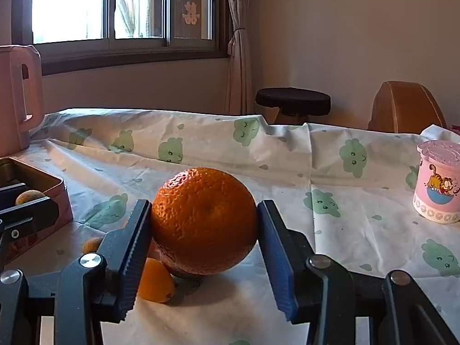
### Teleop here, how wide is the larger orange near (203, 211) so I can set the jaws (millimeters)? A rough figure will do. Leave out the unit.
42

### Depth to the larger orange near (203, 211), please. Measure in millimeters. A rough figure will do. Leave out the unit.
103

